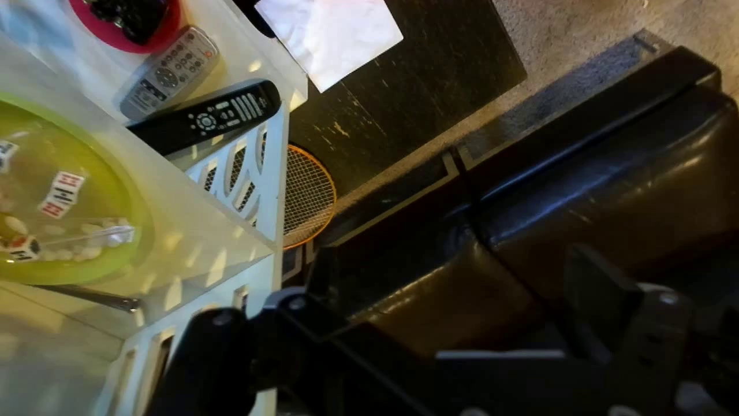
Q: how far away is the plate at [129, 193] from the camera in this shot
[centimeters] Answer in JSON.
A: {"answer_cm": 34.8}
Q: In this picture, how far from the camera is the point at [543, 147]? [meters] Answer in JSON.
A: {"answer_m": 1.089}
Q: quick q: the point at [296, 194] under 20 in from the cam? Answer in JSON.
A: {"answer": false}
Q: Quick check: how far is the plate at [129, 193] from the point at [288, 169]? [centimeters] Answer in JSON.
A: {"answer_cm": 48.8}
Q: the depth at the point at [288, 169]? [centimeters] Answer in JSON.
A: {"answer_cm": 83.0}
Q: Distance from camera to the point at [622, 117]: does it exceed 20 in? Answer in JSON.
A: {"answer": true}
